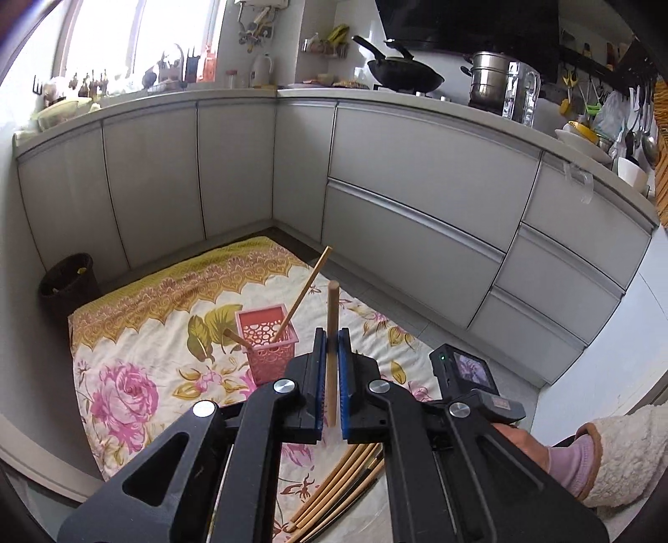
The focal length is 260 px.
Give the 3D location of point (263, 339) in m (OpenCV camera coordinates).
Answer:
(-0.108, 0.101, 0.375)

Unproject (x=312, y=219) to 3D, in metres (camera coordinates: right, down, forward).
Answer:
(-0.097, -0.250, 1.165)

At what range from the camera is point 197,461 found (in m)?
0.043

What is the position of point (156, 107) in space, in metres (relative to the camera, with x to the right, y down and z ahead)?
(-0.661, -0.617, 0.637)

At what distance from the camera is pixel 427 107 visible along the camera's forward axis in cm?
60.6

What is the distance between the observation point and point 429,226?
789 millimetres

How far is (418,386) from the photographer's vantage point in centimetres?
39.2

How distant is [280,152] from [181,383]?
43.58 inches

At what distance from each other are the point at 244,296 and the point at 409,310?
0.707 meters

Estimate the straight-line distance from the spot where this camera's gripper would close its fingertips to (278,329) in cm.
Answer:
28.1

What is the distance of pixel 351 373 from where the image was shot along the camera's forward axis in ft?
0.310

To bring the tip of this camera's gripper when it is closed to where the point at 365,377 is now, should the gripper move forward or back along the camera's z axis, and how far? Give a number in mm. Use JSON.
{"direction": "back", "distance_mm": 36}

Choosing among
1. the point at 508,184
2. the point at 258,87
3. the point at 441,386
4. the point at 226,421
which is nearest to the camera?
the point at 226,421

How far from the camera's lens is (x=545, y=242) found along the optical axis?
53.3 centimetres

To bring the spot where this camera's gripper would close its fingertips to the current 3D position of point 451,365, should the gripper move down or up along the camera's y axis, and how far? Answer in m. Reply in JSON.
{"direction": "down", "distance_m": 0.063}

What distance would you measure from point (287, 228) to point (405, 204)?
73.9cm

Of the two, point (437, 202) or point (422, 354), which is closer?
point (422, 354)

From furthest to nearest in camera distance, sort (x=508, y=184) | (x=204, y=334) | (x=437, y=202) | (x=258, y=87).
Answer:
(x=258, y=87) > (x=437, y=202) > (x=508, y=184) > (x=204, y=334)

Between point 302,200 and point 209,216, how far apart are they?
0.446 metres

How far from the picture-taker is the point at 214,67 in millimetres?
1056

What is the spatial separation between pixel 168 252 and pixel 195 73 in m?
1.077

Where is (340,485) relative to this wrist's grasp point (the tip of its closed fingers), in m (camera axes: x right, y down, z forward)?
(0.009, 0.239, 0.120)

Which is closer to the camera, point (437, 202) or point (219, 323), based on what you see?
point (219, 323)

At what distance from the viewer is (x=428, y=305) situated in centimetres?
90.4

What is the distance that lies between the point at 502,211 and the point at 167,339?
86.6 cm

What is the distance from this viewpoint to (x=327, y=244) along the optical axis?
1169mm

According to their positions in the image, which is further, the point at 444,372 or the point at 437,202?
the point at 437,202
